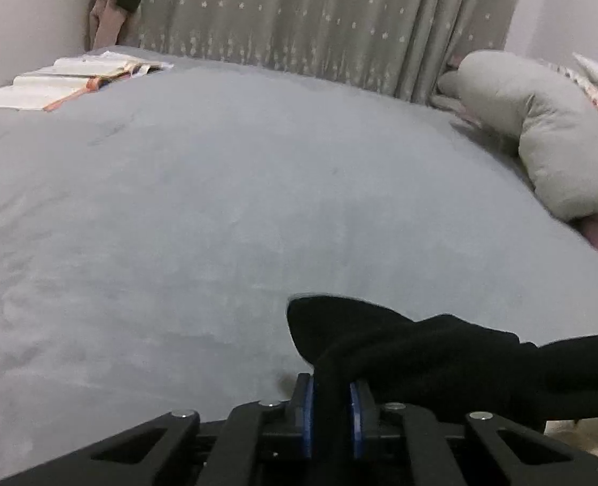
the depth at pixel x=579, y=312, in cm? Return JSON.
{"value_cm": 38.2}

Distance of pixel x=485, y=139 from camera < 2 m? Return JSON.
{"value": true}

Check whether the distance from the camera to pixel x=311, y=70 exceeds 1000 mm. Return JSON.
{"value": true}

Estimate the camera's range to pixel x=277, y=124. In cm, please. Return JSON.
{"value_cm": 72.4}

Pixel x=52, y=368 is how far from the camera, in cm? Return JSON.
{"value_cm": 19.8}

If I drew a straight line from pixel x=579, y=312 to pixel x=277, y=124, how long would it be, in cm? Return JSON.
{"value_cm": 58.6}

